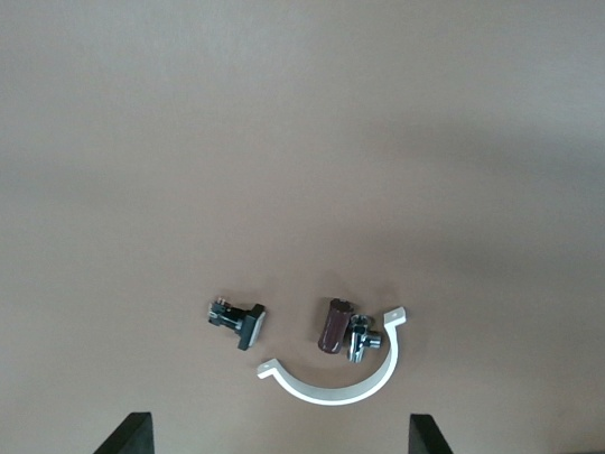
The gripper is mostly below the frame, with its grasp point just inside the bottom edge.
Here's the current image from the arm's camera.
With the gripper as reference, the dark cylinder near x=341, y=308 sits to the right.
